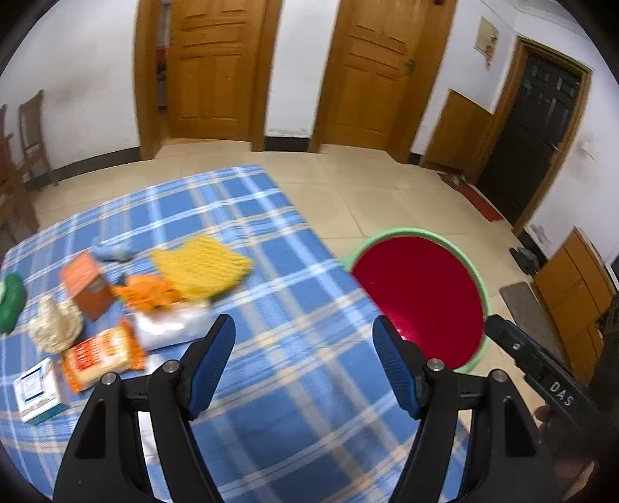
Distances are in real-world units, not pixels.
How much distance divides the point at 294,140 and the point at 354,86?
0.722 meters

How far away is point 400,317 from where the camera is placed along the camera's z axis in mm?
502

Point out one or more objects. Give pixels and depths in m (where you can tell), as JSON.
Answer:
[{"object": "orange box", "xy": [87, 284]}, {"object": "orange wad", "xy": [149, 292], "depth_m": 0.153}, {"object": "clear bag", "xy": [170, 327]}, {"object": "grey mat", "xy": [530, 310]}, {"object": "yellow foam net", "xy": [201, 267]}, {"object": "white box", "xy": [37, 389]}]

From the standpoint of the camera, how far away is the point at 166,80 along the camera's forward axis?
130.6 cm

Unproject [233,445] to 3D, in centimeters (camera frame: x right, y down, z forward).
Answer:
(-5.5, 14.3, 13.0)

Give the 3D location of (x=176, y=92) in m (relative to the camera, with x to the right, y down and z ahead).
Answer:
(-1.074, -1.355, 1.406)

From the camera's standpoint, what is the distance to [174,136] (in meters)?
1.690

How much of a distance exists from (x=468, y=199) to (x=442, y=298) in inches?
80.85

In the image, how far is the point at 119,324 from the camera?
15.7cm

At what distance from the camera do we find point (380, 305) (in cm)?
50.0

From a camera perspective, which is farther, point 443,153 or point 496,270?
point 443,153

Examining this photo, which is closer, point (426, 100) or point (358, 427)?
point (358, 427)

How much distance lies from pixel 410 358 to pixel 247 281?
186mm

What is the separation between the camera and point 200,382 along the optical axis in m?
0.070

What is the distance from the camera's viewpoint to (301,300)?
0.753ft

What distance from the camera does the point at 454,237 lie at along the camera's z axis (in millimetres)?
1354

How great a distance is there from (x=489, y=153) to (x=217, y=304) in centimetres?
296.7

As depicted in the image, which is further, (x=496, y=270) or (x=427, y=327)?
(x=496, y=270)
